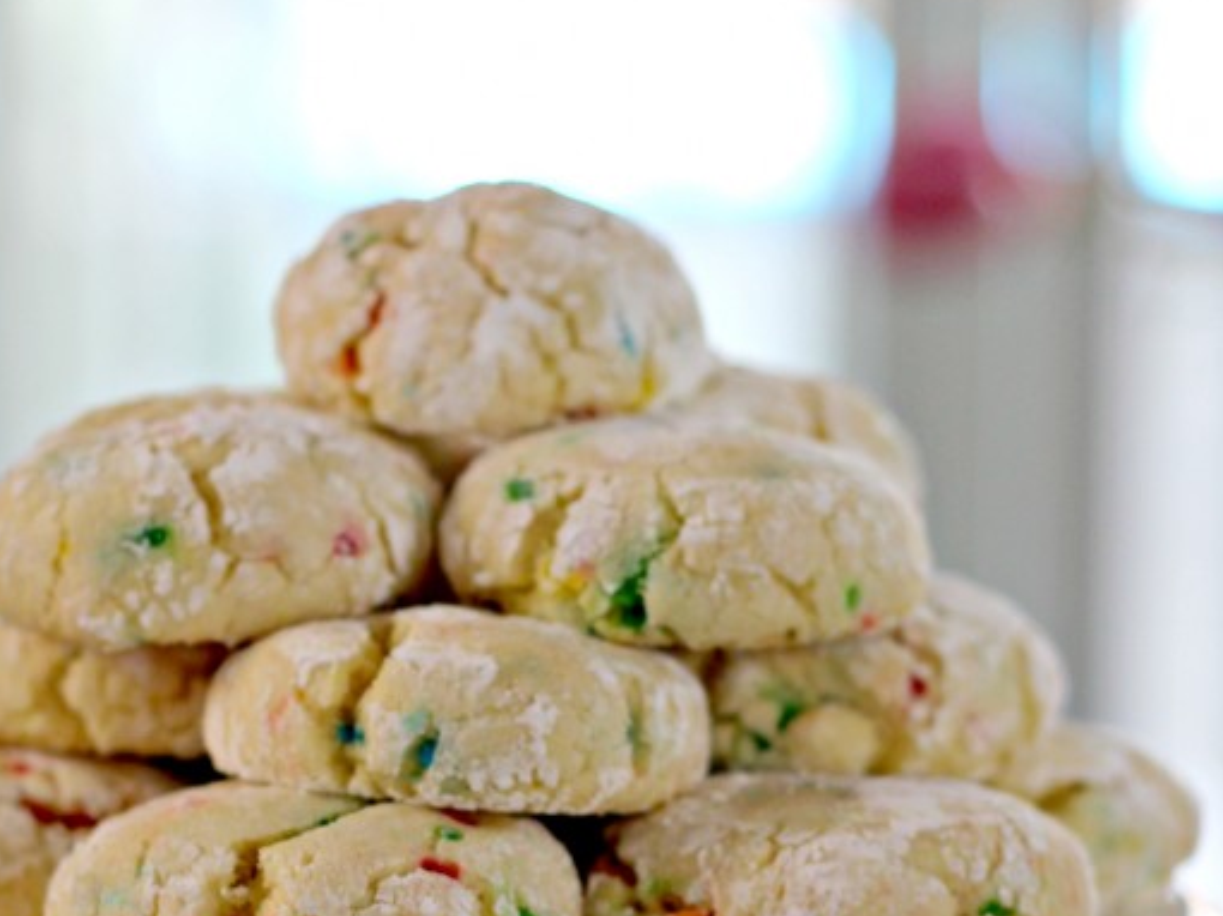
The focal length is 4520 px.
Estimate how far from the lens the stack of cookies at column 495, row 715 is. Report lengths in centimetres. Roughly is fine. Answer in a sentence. Looking through the camera, the stack of cookies at column 495, row 715 is about 49 cm away.
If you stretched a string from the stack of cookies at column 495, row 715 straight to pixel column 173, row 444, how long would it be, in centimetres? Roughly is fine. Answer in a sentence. The direct distance between the stack of cookies at column 495, row 715 and pixel column 173, row 444 works out to 5 cm.
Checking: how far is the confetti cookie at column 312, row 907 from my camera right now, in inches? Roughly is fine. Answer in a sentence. The confetti cookie at column 312, row 907 is at a depth of 19 in.
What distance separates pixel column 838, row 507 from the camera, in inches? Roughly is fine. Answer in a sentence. Seen from the camera, pixel column 838, row 507 lies at a depth of 20 in.
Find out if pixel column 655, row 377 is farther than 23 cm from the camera Yes
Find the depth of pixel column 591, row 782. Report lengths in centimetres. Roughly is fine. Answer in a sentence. The depth of pixel column 591, row 782 is 50 cm.
